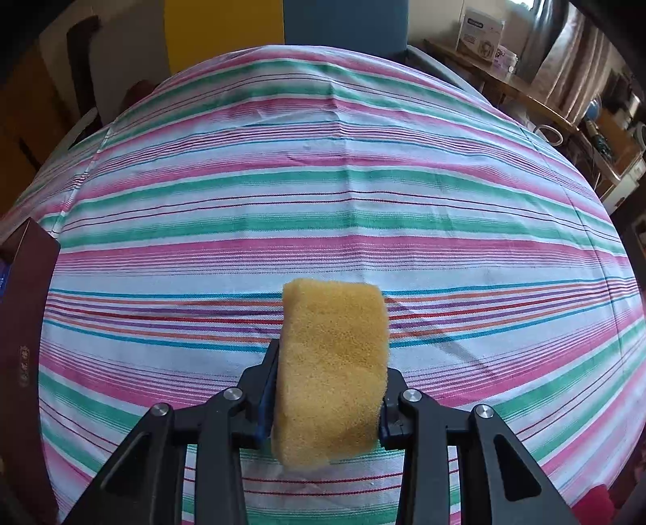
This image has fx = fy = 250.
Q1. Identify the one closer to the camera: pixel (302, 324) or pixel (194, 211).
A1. Pixel (302, 324).

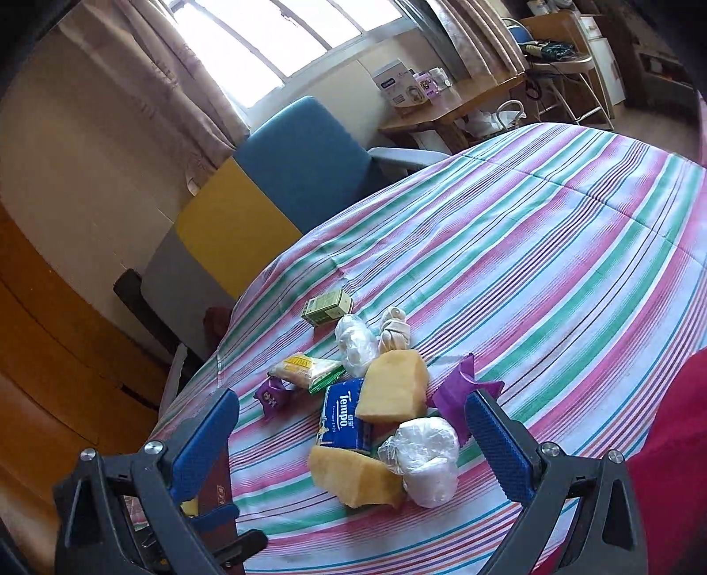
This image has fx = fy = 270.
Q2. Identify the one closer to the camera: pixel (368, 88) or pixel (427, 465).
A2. Pixel (427, 465).

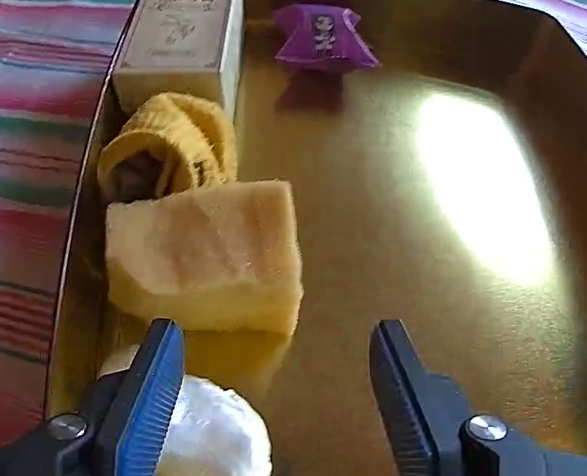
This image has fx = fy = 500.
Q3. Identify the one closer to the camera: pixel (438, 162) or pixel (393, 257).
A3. Pixel (393, 257).

